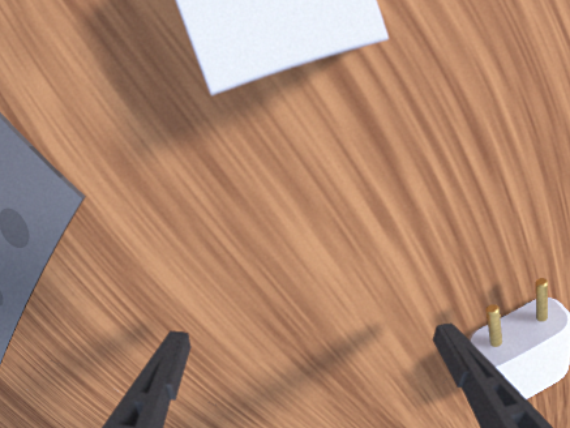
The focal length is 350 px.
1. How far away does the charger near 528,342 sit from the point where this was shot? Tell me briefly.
Seen from the camera, the charger near 528,342 lies at a depth of 91 mm.
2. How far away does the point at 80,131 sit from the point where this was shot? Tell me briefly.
Seen from the camera, the point at 80,131 lies at a depth of 85 mm.
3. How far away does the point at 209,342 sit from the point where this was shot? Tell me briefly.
Seen from the camera, the point at 209,342 lies at a depth of 113 mm.
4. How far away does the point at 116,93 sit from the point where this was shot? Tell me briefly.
Seen from the camera, the point at 116,93 lies at a depth of 81 mm.
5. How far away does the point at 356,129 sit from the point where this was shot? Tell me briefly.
Seen from the camera, the point at 356,129 lies at a depth of 85 mm.
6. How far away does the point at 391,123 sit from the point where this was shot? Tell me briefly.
Seen from the camera, the point at 391,123 lies at a depth of 84 mm.
